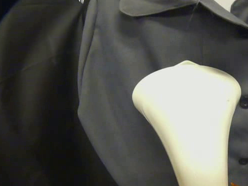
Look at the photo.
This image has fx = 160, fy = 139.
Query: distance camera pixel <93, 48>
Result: Around 9.1 inches.
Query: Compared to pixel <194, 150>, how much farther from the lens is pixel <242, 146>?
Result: Looks like 2.6 inches.
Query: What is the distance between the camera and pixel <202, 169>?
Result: Depth: 3.6 inches.
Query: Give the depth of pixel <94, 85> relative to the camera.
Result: 9.4 inches from the camera.
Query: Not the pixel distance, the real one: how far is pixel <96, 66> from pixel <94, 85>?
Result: Around 1.2 inches.
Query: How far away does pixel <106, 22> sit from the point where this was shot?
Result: It's 8.5 inches away.
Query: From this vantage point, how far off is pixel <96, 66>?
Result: 9.2 inches from the camera.
